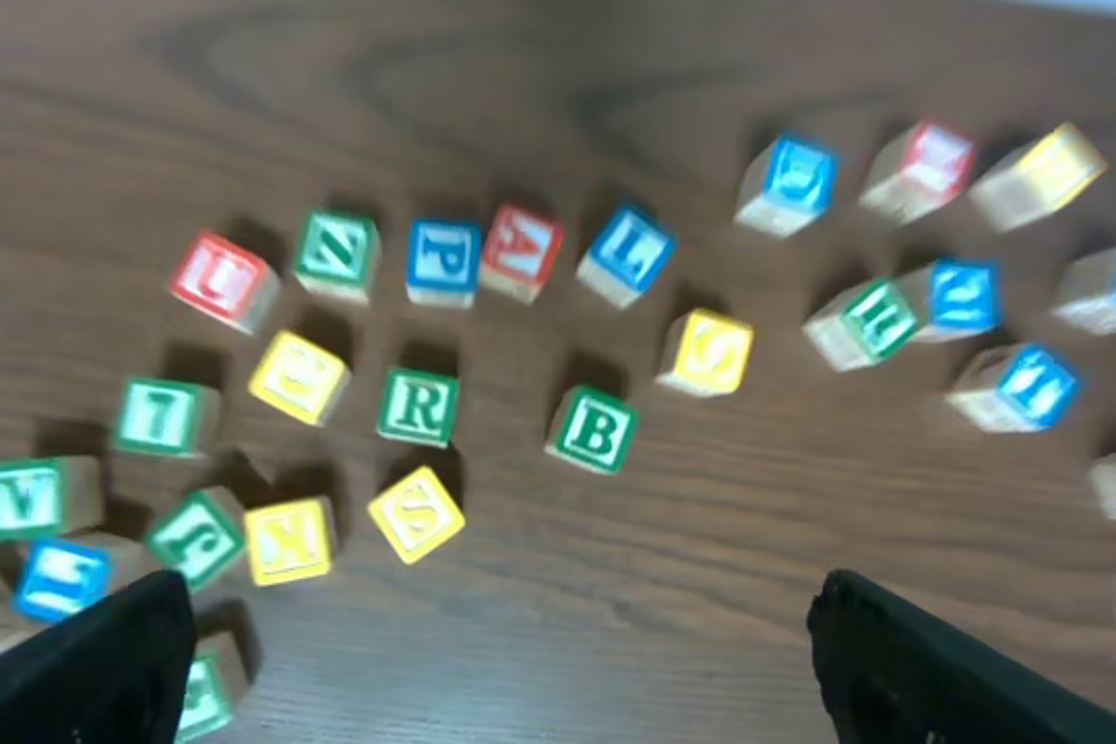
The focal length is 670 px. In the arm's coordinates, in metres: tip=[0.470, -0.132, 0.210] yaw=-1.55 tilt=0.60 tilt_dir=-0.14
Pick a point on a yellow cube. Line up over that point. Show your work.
Yellow cube: at (292, 528)
Spot straight below the gripper: (445, 513)
Offset right in the image ≈ -0.061 m
Offset up in the image ≈ -0.006 m
Image right, in the arm's axes = (cos(yaw), sin(yaw)) = (cos(-1.55), sin(-1.55)) = (0.021, -1.000)
Image up, in the arm's axes = (-sin(yaw), cos(yaw)) = (1.000, 0.021)
Move = offset right × image right + offset up × image up = -0.061 × (0.021, -1.000) + (-0.006) × (1.000, 0.021) = (-0.007, 0.061) m
Target = tip + move = (0.470, -0.132) + (-0.007, 0.061) = (0.463, -0.071) m
Distance to move = √((-0.007)² + 0.061²) = 0.061 m
Lined up before moving (within 0.02 m)? 0.061 ≥ 0.02, so no
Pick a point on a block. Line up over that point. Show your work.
Block: at (300, 375)
Spot straight below the gripper: (445, 513)
Offset right in the image ≈ -0.061 m
Offset up in the image ≈ 0.056 m
Image right, in the arm's axes = (cos(yaw), sin(yaw)) = (cos(-1.55), sin(-1.55)) = (0.021, -1.000)
Image up, in the arm's axes = (-sin(yaw), cos(yaw)) = (1.000, 0.021)
Move = offset right × image right + offset up × image up = -0.061 × (0.021, -1.000) + 0.056 × (1.000, 0.021) = (0.055, 0.062) m
Target = tip + move = (0.470, -0.132) + (0.055, 0.062) = (0.525, -0.070) m
Distance to move = √(0.055² + 0.062²) = 0.083 m
Lined up before moving (within 0.02 m)? 0.083 ≥ 0.02, so no
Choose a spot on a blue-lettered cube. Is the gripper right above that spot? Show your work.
Blue-lettered cube: at (631, 249)
Spot straight below the gripper: (445, 513)
Offset right in the image ≈ 0.079 m
Offset up in the image ≈ 0.115 m
Image right, in the arm's axes = (cos(yaw), sin(yaw)) = (cos(-1.55), sin(-1.55)) = (0.021, -1.000)
Image up, in the arm's axes = (-sin(yaw), cos(yaw)) = (1.000, 0.021)
Move = offset right × image right + offset up × image up = 0.079 × (0.021, -1.000) + 0.115 × (1.000, 0.021) = (0.117, -0.077) m
Target = tip + move = (0.470, -0.132) + (0.117, -0.077) = (0.587, -0.209) m
Distance to move = √(0.117² + (-0.077)²) = 0.140 m
Lined up (within 0.02 m)? 0.140 ≥ 0.02, so no
